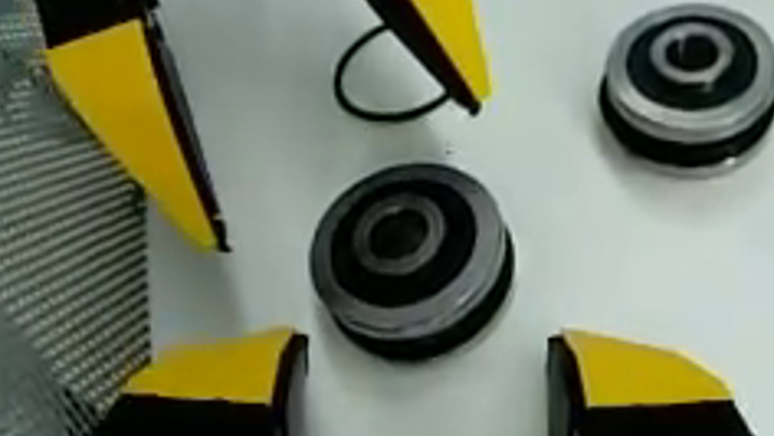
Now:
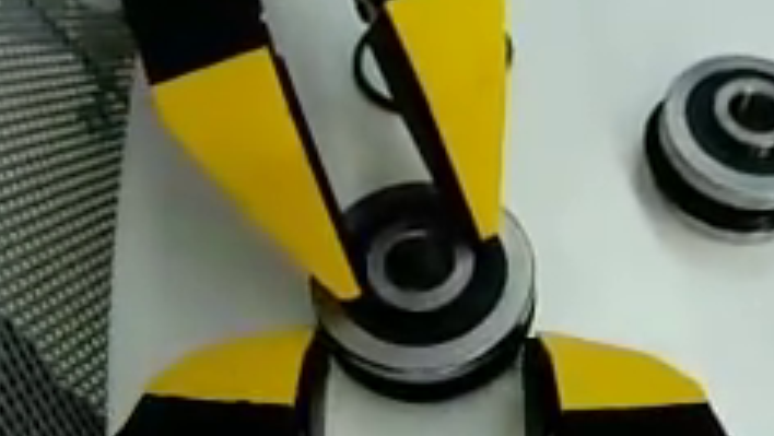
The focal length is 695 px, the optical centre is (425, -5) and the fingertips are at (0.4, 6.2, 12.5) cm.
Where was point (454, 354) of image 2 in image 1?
[438, 307]
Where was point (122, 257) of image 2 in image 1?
[156, 324]
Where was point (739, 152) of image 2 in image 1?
[683, 92]
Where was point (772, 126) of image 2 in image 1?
[710, 63]
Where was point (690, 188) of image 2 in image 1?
[642, 134]
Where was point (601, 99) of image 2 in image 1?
[558, 71]
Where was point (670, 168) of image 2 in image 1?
[621, 120]
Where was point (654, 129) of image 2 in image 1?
[604, 86]
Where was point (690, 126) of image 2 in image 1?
[632, 78]
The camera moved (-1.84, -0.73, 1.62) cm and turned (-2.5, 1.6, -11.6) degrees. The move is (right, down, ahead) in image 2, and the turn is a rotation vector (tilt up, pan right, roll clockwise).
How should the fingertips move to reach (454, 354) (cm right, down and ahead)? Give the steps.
In image 1: (438, 307)
Lens distortion: too large to triangulate
Depth by eye ≈ 10.7 cm
Right of the camera ≈ 0.5 cm
Down from the camera ≈ 6.1 cm
From the fingertips = (right, down, depth) − fingertips = (0.5, 6.1, 10.7) − (0.4, 6.2, 12.5) = (0.1, -0.1, -1.8) cm
Is that point where the fingertips would close? yes
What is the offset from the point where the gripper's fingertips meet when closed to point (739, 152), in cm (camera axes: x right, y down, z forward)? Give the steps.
In image 1: (683, 92)
Lens distortion: too large to triangulate
Depth by eye ≈ 13.1 cm
Right of the camera ≈ 6.5 cm
Down from the camera ≈ 3.3 cm
From the fingertips = (right, down, depth) − fingertips = (6.5, 3.3, 13.1) − (0.4, 6.2, 12.5) = (6.1, -2.9, 0.6) cm
Is that point where the fingertips would close? no
